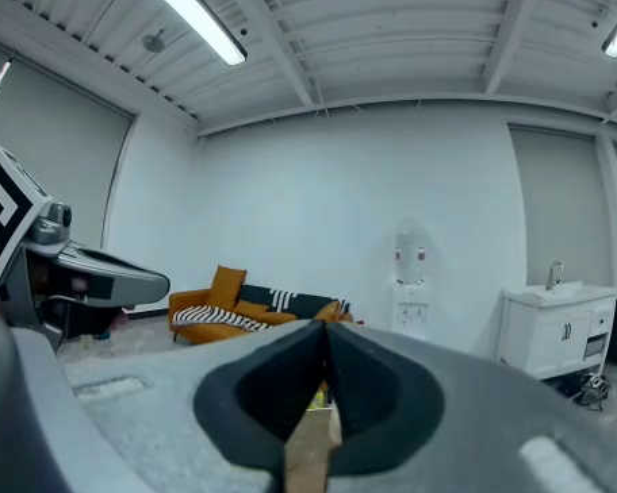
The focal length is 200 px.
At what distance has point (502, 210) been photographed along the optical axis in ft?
4.715

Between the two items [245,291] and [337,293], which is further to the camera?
[245,291]

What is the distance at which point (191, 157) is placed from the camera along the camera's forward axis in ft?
9.126

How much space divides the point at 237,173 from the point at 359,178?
162.3cm

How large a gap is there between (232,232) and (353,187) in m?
1.591

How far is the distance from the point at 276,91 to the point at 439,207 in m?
2.220

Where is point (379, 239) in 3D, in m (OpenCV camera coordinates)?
(0.670, -0.056, 1.873)

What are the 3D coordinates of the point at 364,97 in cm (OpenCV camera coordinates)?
(58.0, -155.5, 176.9)

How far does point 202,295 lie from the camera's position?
2.267 m

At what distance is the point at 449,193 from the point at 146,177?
354.1 cm

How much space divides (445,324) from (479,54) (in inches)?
101.47

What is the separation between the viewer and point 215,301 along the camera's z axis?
2249 millimetres

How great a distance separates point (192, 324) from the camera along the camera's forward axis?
1788 millimetres

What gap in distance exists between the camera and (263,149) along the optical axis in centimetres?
244.1

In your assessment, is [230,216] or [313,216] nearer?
[313,216]

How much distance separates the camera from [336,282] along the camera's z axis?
2.011 metres

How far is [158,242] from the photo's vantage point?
2.525 meters

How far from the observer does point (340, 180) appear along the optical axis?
2.044m

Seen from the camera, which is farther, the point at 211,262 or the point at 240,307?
the point at 211,262

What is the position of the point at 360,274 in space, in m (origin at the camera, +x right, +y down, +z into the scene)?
(0.493, 0.277, 1.926)

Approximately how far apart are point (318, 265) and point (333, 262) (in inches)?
6.25
